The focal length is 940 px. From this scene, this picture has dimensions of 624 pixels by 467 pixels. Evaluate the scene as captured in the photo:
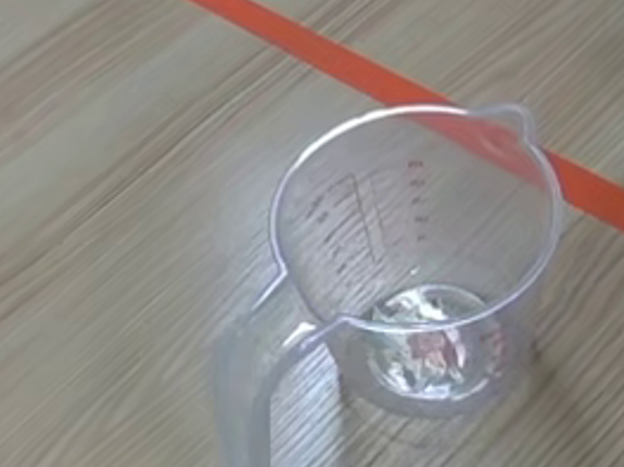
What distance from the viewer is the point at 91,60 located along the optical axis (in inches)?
20.62

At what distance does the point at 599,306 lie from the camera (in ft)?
1.227

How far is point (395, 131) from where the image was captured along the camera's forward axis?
0.338 m

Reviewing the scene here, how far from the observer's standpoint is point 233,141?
0.464 m

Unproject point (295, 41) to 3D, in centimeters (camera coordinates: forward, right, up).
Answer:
(50.5, -1.0, 10.4)

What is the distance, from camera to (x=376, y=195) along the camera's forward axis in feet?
1.174

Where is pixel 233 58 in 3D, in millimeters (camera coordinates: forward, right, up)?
(505, -43, 95)

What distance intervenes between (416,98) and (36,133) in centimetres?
20.1

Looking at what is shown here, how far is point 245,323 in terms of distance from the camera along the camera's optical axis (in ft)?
1.072

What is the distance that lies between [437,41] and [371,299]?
0.542 feet

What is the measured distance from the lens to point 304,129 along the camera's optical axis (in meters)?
0.461

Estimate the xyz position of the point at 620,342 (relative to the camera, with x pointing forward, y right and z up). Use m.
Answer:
(0.363, 0.115, -0.041)

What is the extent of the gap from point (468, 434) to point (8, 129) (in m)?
0.298

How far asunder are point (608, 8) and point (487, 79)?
76mm

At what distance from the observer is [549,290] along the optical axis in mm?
383

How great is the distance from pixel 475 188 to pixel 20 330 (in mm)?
208

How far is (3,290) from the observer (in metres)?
0.426
